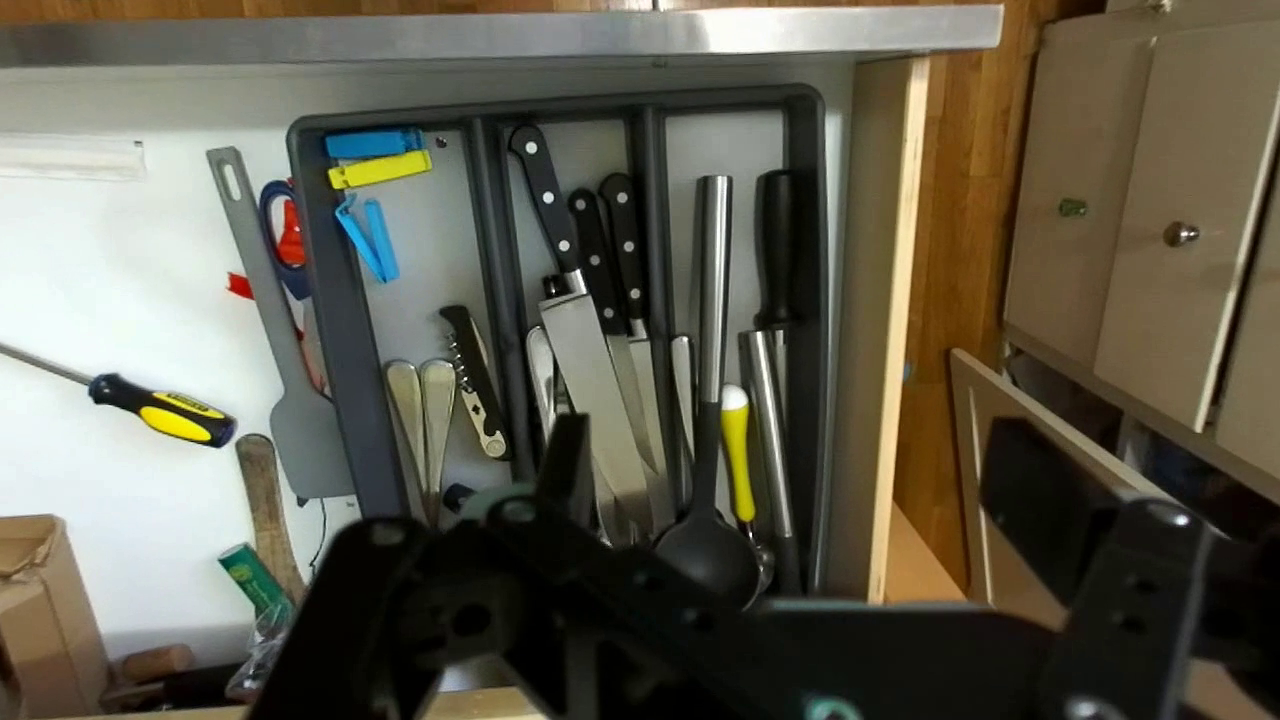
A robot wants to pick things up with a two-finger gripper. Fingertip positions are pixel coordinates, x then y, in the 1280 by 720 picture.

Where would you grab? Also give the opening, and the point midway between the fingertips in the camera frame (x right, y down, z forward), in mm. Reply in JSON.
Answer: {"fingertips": [[158, 360], [173, 451]], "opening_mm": 72, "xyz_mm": [-352, 32, 539]}

